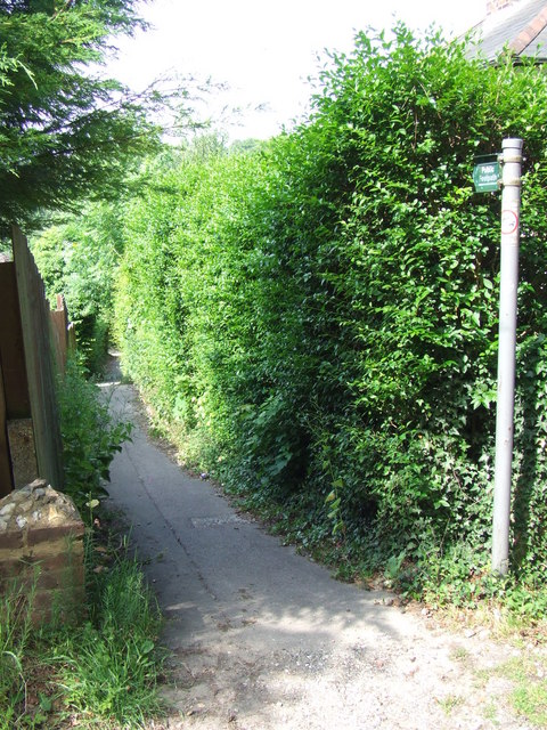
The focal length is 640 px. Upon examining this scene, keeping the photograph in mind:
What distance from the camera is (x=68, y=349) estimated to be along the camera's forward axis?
13.8m

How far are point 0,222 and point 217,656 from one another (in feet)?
9.86

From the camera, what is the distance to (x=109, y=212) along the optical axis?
17078mm

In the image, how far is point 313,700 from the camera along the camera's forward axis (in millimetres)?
3250

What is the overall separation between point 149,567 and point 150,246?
289 inches

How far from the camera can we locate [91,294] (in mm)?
19516

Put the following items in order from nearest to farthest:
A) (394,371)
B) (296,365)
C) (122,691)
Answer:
(122,691) < (394,371) < (296,365)

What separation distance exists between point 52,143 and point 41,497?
2028 mm

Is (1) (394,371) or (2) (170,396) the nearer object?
(1) (394,371)

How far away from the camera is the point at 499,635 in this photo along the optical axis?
3838 mm

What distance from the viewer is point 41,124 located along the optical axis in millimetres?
3881

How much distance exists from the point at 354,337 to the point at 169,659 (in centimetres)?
244

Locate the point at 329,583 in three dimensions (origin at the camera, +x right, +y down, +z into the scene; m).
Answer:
(0.41, 1.60, 4.72)

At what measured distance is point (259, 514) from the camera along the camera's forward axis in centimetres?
648

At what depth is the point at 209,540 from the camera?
227 inches

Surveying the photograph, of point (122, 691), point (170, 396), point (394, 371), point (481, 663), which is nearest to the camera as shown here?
point (122, 691)

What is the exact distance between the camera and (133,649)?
10.6 feet

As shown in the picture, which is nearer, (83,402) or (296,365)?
(296,365)

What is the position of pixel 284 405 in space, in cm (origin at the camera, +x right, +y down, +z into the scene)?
(10, 37, 585)

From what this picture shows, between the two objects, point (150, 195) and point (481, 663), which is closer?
point (481, 663)

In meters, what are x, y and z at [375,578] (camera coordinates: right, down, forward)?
(0.75, 1.56, 4.70)

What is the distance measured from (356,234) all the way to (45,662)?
3239mm

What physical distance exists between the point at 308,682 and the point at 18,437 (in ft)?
6.96
